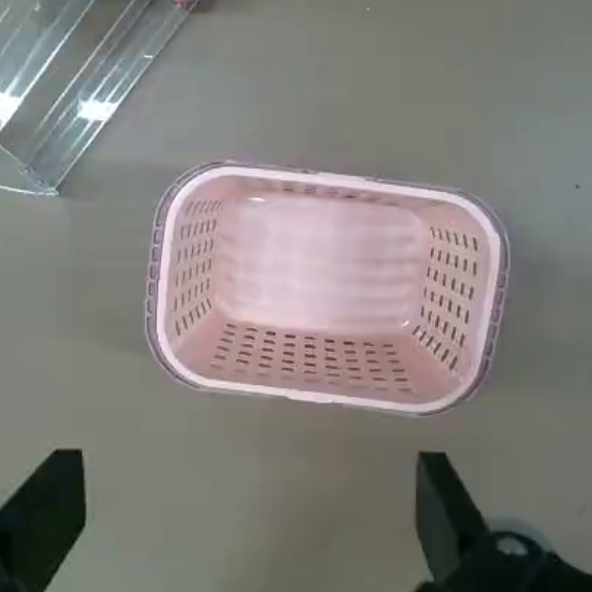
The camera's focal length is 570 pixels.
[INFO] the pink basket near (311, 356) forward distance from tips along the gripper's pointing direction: 42.8 centimetres
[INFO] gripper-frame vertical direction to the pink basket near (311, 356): down
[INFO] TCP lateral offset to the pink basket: 3.0 centimetres to the right
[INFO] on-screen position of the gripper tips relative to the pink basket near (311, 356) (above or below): below
